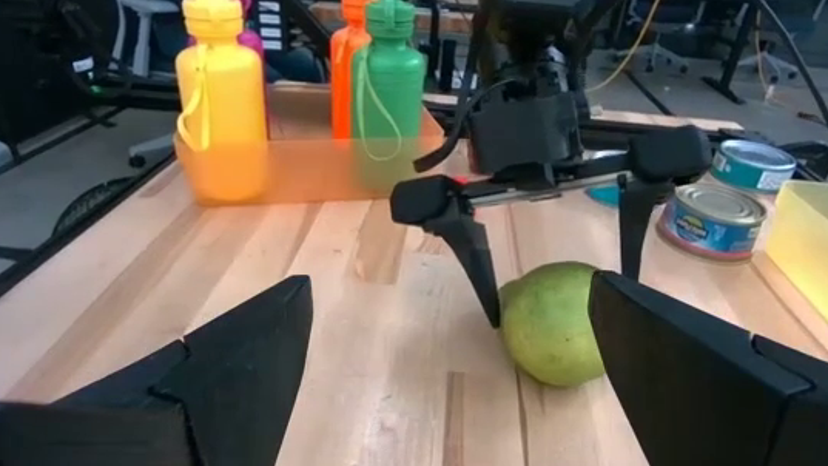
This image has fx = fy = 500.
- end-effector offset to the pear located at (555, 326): right by 6.9cm, down by 10.4cm, forward by 14.9cm
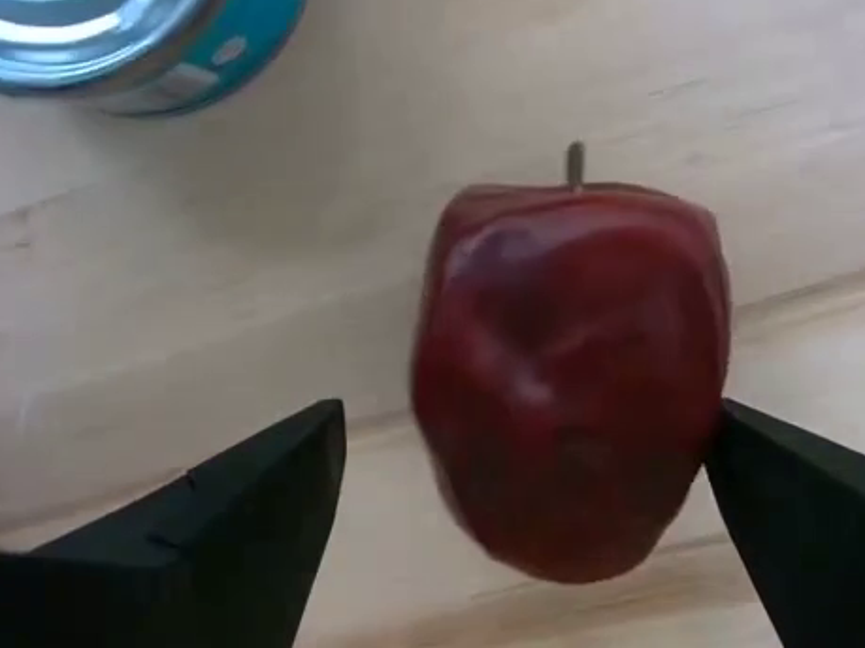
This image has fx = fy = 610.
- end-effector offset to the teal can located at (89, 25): left by 7.6cm, up by 6.7cm, forward by 1.7cm
